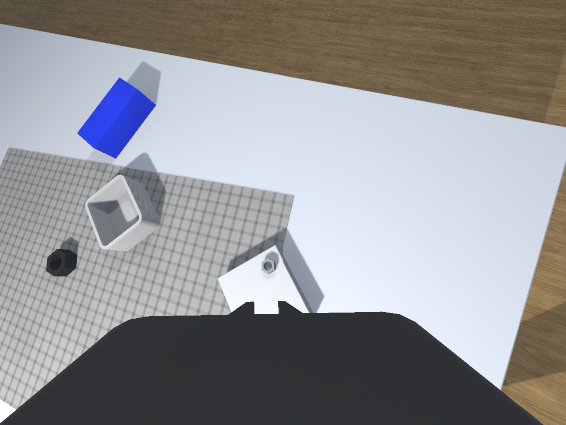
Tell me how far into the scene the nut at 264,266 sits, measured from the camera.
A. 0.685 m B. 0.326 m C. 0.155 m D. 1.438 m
B. 0.326 m
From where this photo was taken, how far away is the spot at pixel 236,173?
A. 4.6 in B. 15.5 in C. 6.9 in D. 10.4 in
B. 15.5 in
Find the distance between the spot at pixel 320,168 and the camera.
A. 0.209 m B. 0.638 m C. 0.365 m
C. 0.365 m
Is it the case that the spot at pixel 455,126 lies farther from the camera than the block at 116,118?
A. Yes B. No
B. No
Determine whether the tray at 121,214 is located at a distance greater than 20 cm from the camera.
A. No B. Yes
B. Yes
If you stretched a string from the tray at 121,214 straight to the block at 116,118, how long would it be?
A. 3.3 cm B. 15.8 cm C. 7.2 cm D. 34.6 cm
B. 15.8 cm
